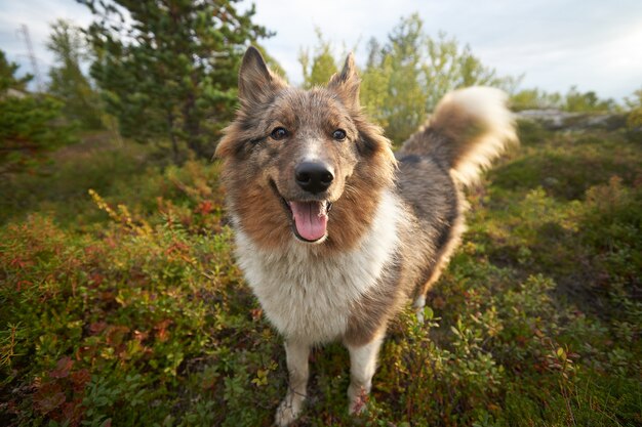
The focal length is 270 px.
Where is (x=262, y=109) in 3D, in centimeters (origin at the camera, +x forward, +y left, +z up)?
(245, 54, 96)

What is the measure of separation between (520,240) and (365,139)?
382 cm

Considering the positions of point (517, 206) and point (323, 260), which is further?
point (517, 206)

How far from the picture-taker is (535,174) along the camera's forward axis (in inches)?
299

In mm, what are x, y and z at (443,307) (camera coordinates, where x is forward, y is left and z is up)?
(3385, -1557, -1198)

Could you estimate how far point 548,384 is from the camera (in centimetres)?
229

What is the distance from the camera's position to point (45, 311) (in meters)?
2.53

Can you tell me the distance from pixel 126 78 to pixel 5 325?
25.1ft

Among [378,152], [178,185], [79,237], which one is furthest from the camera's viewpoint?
[178,185]

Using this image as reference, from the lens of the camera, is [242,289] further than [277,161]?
Yes

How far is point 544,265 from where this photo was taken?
4.02 m

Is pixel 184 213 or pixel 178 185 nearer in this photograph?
pixel 184 213

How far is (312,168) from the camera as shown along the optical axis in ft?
5.55

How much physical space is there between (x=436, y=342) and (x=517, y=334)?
2.90 ft

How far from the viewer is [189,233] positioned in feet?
15.5

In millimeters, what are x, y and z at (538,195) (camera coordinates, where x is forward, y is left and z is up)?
(5141, -4204, 356)

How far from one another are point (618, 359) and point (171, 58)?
9560 millimetres

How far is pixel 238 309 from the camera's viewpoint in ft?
10.3

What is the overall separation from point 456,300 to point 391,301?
160 centimetres

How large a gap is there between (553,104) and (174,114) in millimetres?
27548

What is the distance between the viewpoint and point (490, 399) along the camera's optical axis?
2.29 m

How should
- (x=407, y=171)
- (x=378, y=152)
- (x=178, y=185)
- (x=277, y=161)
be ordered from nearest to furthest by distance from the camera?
(x=277, y=161)
(x=378, y=152)
(x=407, y=171)
(x=178, y=185)

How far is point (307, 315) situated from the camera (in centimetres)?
209
